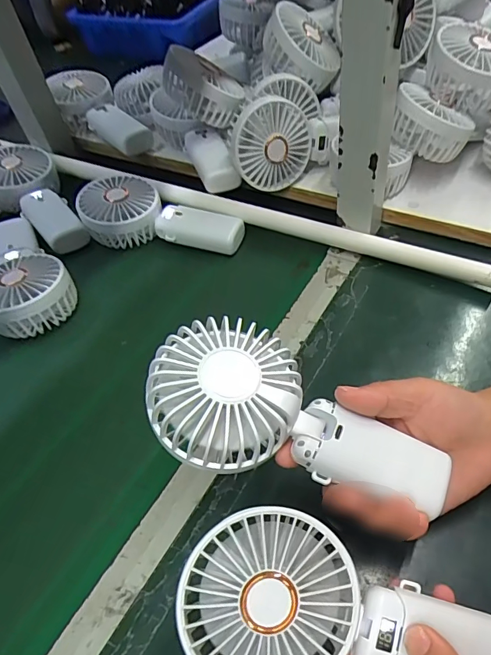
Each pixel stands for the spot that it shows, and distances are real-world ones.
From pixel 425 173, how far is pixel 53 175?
44.6 cm

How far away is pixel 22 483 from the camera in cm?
36.8

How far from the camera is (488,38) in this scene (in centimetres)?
46.0

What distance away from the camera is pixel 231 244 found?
50.2cm

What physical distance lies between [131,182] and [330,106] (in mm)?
241

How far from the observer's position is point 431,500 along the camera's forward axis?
0.231 m

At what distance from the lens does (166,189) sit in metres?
0.565

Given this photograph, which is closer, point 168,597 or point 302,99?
point 168,597

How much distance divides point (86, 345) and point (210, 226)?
182 millimetres

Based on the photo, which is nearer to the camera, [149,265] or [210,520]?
[210,520]

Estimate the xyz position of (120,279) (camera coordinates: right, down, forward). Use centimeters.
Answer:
(-13.1, -4.5, 51.5)

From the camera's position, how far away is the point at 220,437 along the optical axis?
235 millimetres

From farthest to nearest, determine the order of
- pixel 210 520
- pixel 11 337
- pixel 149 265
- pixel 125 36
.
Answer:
pixel 125 36
pixel 149 265
pixel 11 337
pixel 210 520

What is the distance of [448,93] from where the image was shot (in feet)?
1.537

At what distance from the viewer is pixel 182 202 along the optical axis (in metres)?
0.558

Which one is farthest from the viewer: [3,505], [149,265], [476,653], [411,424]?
[149,265]

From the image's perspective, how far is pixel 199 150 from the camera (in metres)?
0.552

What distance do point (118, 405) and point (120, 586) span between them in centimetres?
15.7

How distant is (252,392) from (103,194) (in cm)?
37.6

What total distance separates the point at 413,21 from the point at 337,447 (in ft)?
1.529

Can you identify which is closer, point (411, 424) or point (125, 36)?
point (411, 424)

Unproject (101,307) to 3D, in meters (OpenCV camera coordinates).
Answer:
(-0.144, -0.015, 0.487)

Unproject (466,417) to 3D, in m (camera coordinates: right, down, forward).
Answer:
(0.135, 0.055, 0.248)
